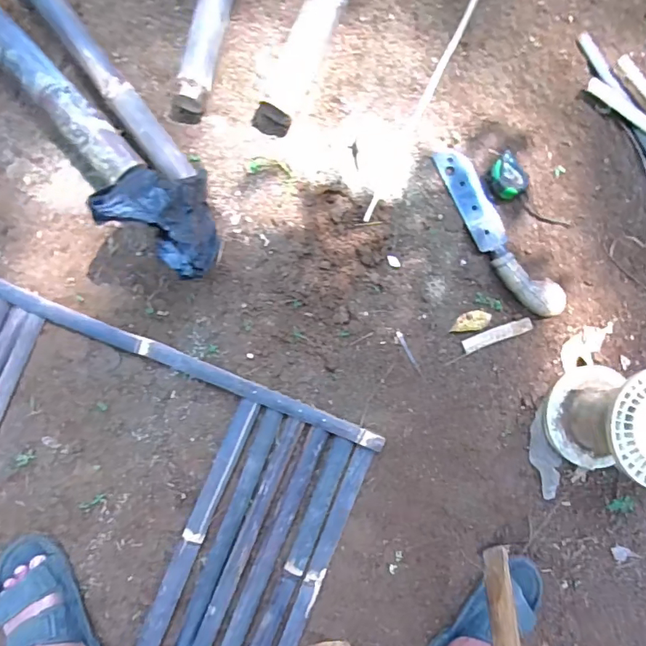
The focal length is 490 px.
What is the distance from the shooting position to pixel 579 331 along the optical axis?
96.3cm

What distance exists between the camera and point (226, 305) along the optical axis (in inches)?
35.22

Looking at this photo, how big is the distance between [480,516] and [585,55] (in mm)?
941

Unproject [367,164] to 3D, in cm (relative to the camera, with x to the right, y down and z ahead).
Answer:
(8.5, -30.0, 93.6)

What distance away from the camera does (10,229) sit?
2.832ft

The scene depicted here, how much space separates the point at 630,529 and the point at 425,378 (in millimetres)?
515

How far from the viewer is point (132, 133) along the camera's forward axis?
855 millimetres

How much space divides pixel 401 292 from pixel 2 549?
32.77 inches

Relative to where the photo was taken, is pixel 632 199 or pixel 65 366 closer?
pixel 65 366

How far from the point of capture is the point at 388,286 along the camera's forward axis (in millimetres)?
931

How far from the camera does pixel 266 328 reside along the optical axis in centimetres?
89.8

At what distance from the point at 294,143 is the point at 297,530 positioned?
71.1 centimetres

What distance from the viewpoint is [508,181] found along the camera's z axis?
939mm

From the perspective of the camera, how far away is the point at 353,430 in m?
0.873

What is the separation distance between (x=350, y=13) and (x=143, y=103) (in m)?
0.429

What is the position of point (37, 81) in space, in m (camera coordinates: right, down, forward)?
(-0.457, -0.386, 0.800)

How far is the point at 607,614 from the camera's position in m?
0.928

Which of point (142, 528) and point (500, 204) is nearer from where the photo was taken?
point (142, 528)

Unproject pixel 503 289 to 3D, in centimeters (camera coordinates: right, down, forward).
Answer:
(35.6, -6.4, 96.1)

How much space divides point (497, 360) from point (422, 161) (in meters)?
0.413
